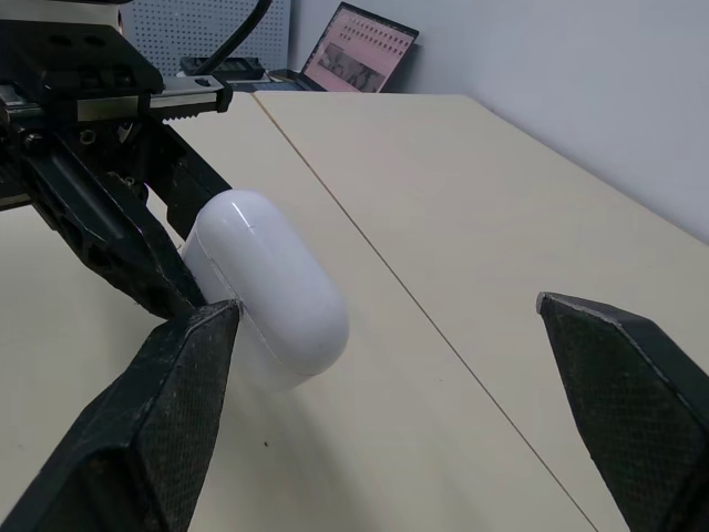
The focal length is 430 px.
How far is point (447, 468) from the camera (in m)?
0.22
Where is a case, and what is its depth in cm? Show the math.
Position in the image: (267, 283)
Opposite edges: (207, 204), (319, 373)
Apparent size = sqrt((319 - 207)^2 + (373 - 204)^2) = 203 px
Actual size: about 5.1 cm
Distance = focal length * actual size / apparent size = 430 * 5.1 / 203 = 10.8 cm
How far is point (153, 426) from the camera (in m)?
0.06
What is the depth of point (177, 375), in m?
0.07
